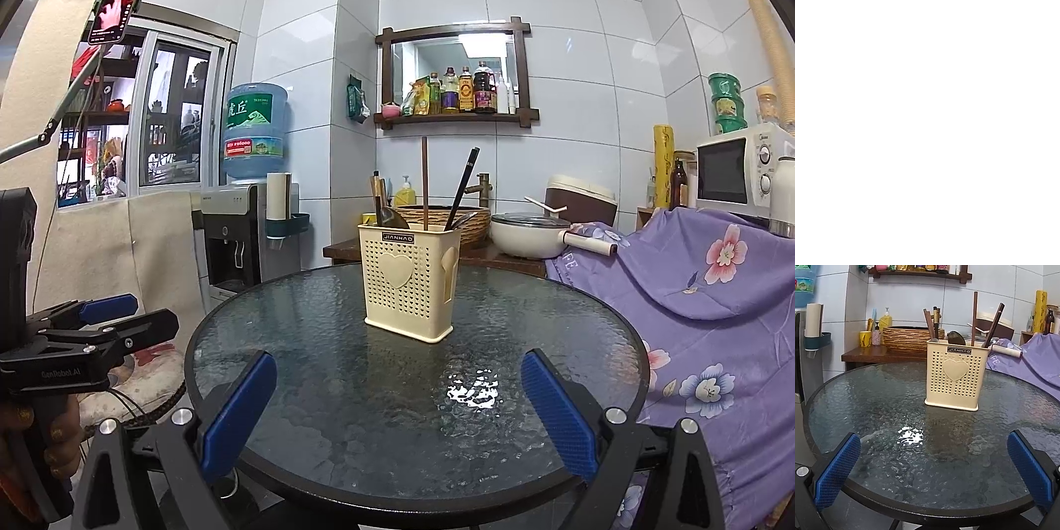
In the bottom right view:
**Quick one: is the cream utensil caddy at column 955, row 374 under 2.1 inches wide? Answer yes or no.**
no

